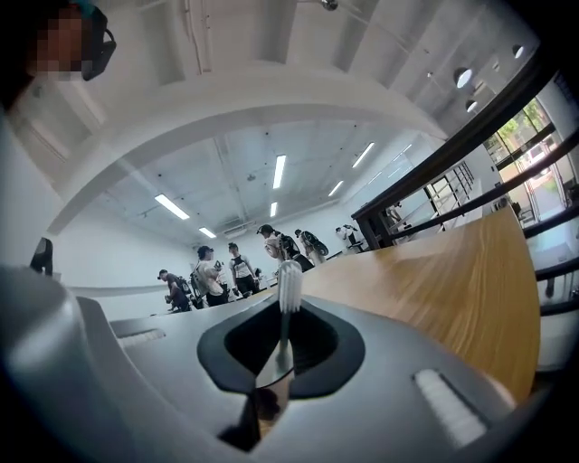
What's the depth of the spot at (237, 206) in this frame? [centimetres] 430.1 centimetres
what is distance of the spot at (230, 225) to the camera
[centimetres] 495.7 centimetres
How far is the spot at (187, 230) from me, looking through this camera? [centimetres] 396.7 centimetres
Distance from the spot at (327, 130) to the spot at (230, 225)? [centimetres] 450.6 centimetres
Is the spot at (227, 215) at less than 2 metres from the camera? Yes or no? no
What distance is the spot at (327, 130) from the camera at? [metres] 3.040 metres
